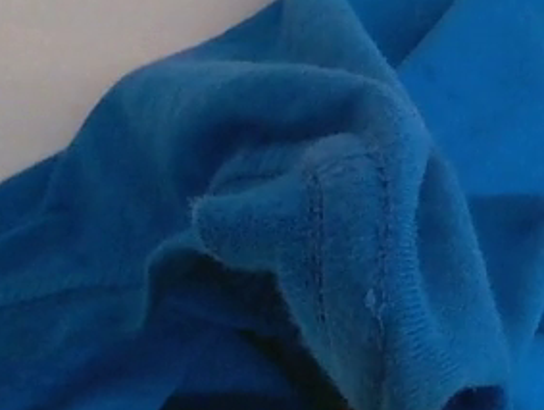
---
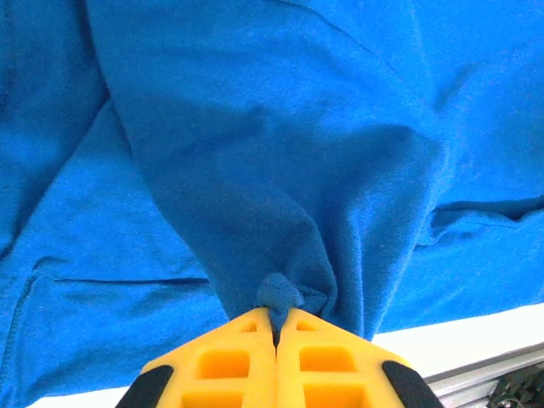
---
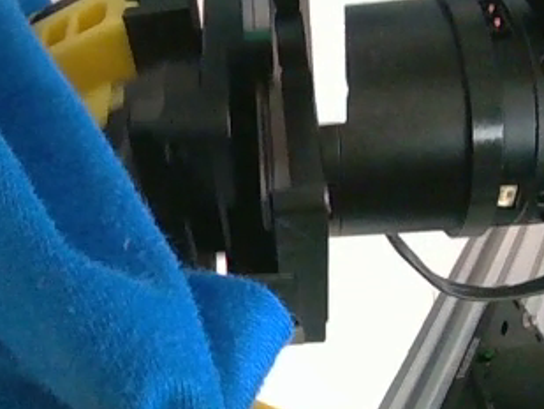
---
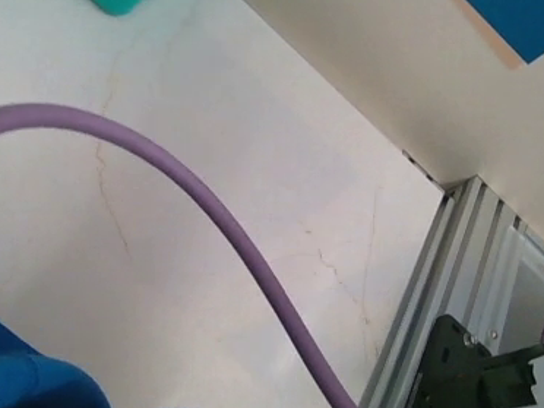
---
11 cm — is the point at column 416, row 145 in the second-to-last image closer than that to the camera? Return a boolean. False
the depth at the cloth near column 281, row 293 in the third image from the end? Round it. The camera is 9 cm from the cloth near column 281, row 293 in the third image from the end.
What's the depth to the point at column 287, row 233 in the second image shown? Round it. It's about 13 cm away.
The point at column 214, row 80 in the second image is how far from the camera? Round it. Around 13 cm.
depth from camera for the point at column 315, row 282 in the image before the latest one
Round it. 14 cm or so.
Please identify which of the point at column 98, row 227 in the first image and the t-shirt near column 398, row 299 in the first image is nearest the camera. That would be the t-shirt near column 398, row 299 in the first image.
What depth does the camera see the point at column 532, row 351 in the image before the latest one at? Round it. Its depth is about 47 cm.
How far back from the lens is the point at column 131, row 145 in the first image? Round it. Its depth is about 19 cm.
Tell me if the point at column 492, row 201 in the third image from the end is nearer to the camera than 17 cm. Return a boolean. False
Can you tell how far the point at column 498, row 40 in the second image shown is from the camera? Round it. Somewhere near 20 cm.
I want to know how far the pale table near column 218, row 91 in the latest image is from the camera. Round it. It's roughly 53 cm from the lens.
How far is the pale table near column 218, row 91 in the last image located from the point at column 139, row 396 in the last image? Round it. My estimate is 29 cm.
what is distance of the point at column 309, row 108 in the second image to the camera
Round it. Approximately 15 cm.
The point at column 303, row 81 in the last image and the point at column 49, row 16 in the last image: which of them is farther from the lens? The point at column 303, row 81 in the last image is farther.
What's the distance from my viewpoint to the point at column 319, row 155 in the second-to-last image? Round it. 13 cm.
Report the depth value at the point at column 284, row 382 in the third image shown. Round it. About 37 cm from the camera.
